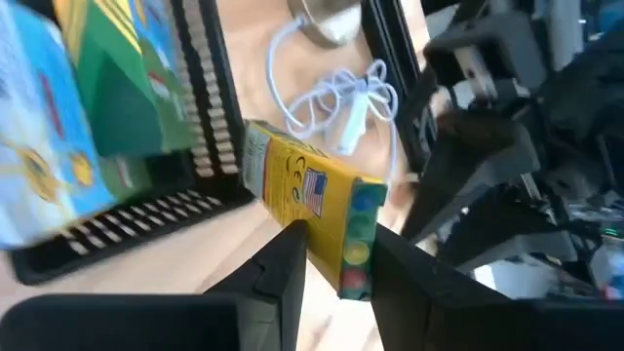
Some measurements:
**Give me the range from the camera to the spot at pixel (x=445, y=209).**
0.165 meters

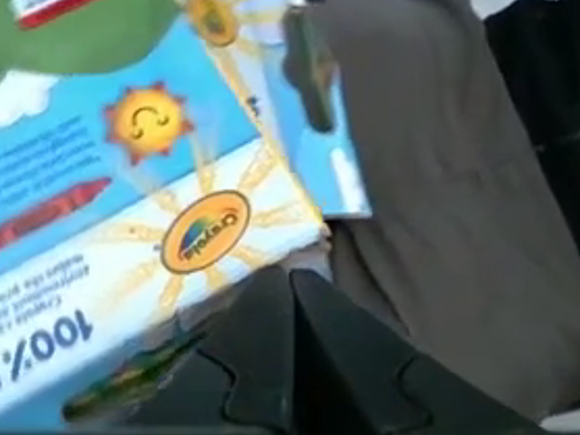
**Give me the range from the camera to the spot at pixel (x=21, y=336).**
0.104 meters

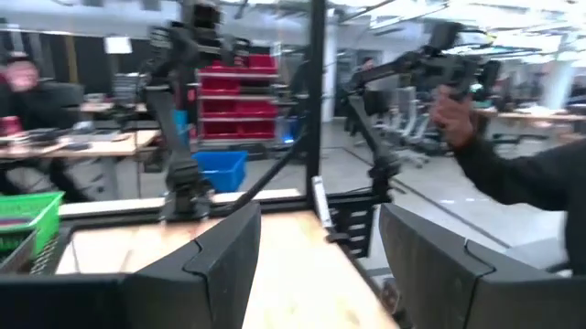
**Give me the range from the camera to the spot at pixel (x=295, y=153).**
0.833 meters

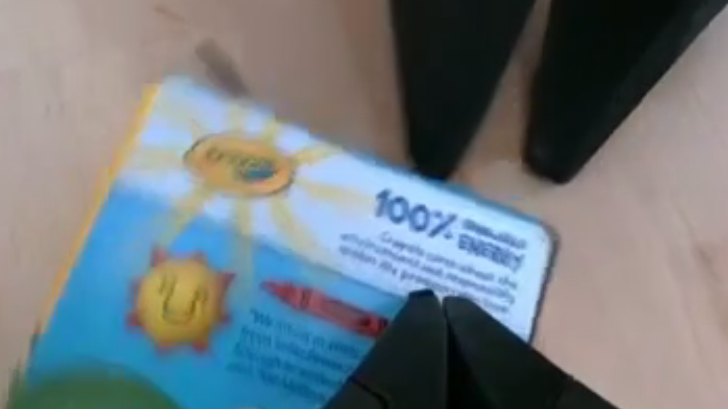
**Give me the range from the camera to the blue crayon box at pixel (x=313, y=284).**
0.111 meters

